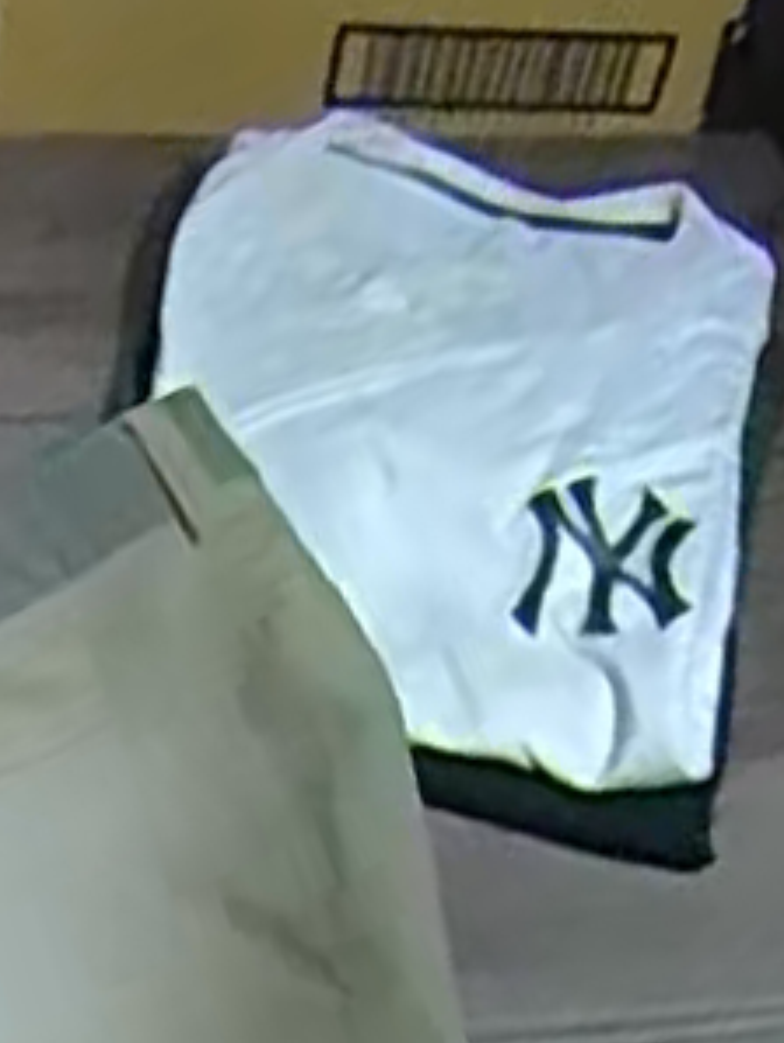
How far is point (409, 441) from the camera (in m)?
0.73
